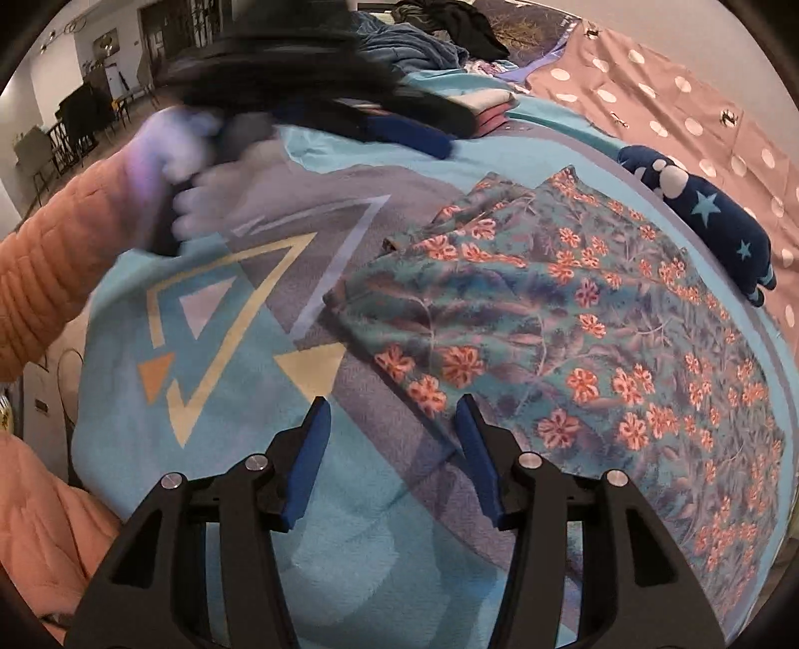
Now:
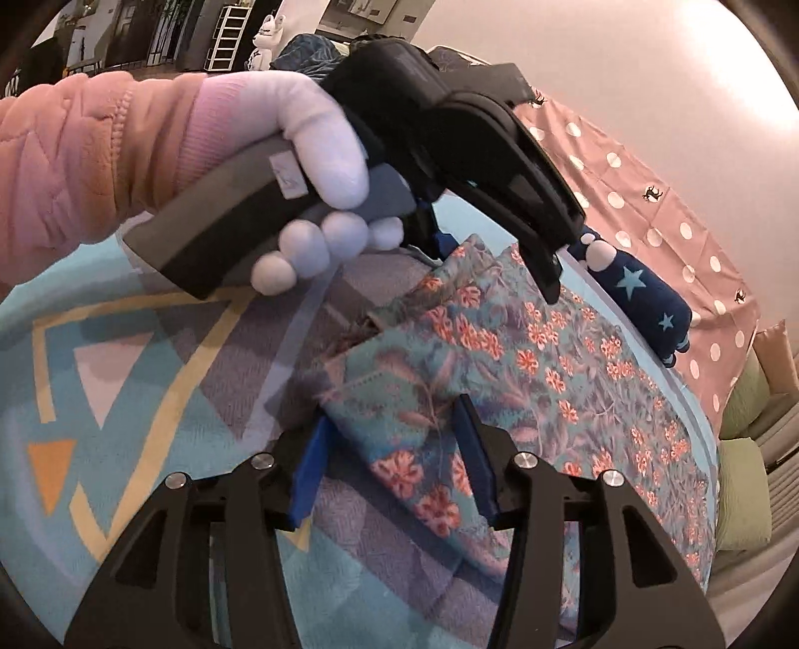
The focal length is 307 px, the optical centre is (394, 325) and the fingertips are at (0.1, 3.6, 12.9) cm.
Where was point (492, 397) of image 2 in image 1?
[489, 304]
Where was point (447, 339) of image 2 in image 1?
[446, 259]
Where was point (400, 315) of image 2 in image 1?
[415, 239]
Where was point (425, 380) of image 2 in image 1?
[416, 294]
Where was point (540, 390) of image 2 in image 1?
[558, 302]
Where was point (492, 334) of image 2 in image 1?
[512, 257]
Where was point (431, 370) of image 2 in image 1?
[421, 285]
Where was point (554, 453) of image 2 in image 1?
[560, 357]
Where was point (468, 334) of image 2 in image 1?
[480, 257]
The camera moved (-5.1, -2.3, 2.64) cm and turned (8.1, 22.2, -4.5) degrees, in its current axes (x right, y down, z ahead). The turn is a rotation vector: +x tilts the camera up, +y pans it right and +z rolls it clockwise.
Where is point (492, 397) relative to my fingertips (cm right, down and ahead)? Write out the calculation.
In image 1: (489, 304)
Lens distortion: small
With the camera's turn undone = (489, 304) rotated by (-8.1, -22.2, 4.5) degrees = (367, 351)
Disparity in x = 367 − 492 = -125 px
Pixels from centre = 367 − 394 = -27 px
Depth = (focal length × move right − pixels from centre × move ahead) / disparity = (307 × (-5.1) − (-27) × 2.64) / (-125) = (-1565.7 − (-71.28)) / (-125) = -1494.42 / (-125) = 12.0 cm
Right of the camera ≈ 4.0 cm
Down from the camera ≈ 3.0 cm
From the fingertips = (right, down, depth) − fingertips = (4.0, 3.0, 12.0) − (0.1, 3.6, 12.9) = (3.9, -0.6, -0.9) cm
Would closing now pinch that exact spot? maybe
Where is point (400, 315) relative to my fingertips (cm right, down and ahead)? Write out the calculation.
In image 1: (415, 239)
Lens distortion: small
With the camera's turn undone = (415, 239) rotated by (-8.1, -22.2, 4.5) degrees = (299, 279)
Disparity in x = 299 − 400 = -101 px
Pixels from centre = 299 − 394 = -95 px
Depth = (focal length × move right − pixels from centre × move ahead) / disparity = (307 × (-5.1) − (-95) × 2.64) / (-101) = (-1565.7 − (-250.8)) / (-101) = -1314.9 / (-101) = 13.0 cm
Right of the camera = (x − centre x) × depth / focal length = (400 − 394) × 13.0 / 307 = 0.3 cm
Down from the camera = (y − centre y) × depth / focal length = (315 − 325) × 13.0 / 307 = -0.4 cm
From the fingertips = (right, down, depth) − fingertips = (0.3, -0.4, 13.0) − (0.1, 3.6, 12.9) = (0.2, -4.0, 0.1) cm
Would closing now pinch that exact spot? no
